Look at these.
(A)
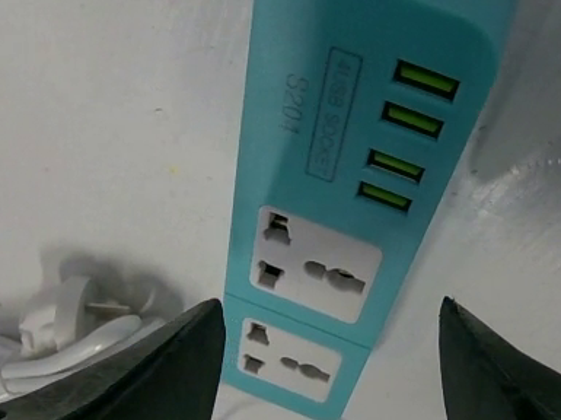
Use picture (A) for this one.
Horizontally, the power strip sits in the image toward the right.
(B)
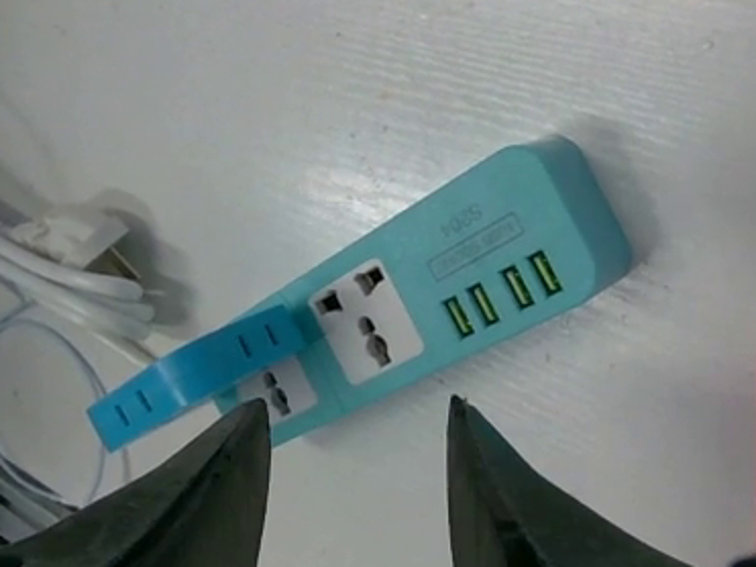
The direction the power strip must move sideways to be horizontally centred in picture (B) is left.
